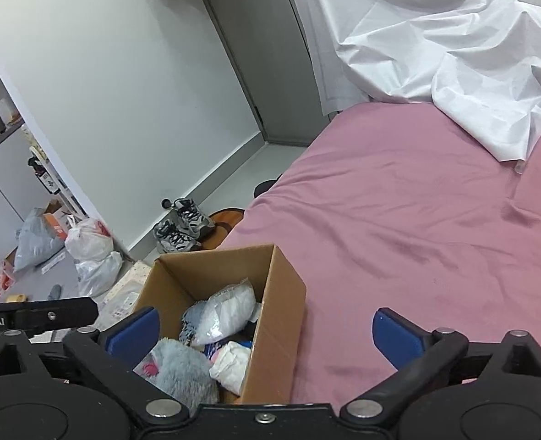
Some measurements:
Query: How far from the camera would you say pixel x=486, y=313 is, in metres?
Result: 0.272 metres
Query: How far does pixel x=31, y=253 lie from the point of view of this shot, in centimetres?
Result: 168.5 centimetres
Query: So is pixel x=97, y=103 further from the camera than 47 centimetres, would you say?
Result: Yes
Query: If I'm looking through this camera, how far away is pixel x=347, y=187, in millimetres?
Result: 500 millimetres
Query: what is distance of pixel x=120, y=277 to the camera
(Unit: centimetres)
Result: 134.3 centimetres
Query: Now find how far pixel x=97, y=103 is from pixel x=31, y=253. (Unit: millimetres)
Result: 1138 millimetres
